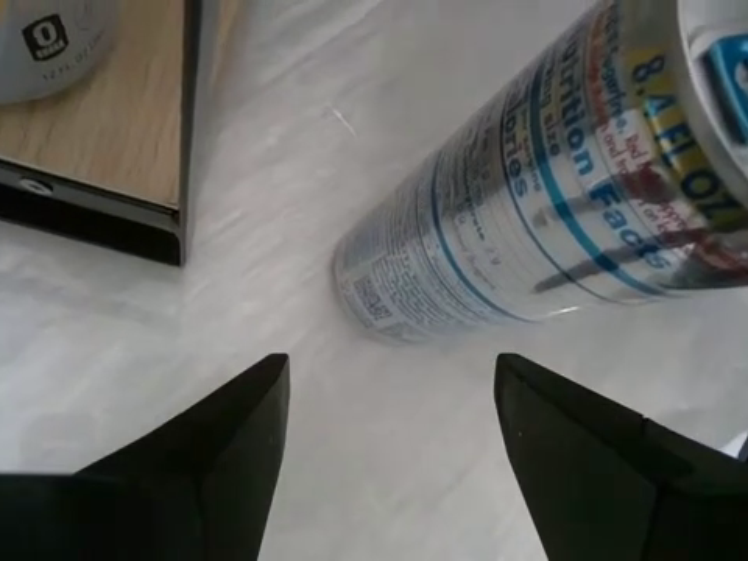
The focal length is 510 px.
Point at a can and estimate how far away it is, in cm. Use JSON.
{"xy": [628, 187], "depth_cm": 7.3}
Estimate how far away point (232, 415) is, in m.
0.07
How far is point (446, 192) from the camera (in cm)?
11.3
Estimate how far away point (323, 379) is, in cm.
17.5
